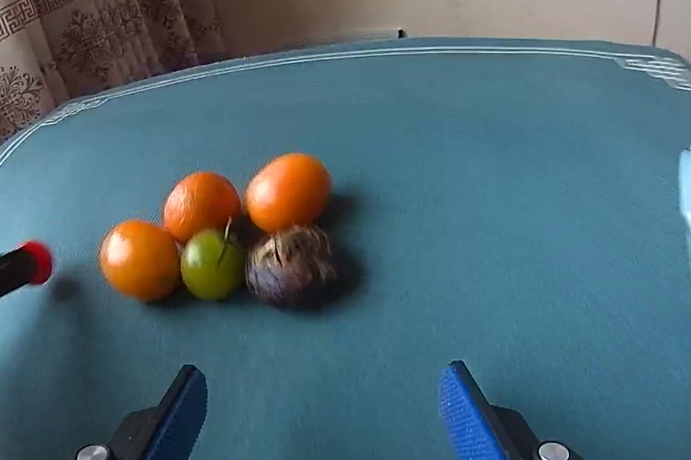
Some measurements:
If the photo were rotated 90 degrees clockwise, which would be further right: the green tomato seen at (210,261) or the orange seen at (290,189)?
the orange
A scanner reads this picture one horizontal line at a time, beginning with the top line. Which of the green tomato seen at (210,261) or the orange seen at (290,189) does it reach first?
the orange
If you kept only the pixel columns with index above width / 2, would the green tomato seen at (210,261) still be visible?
no
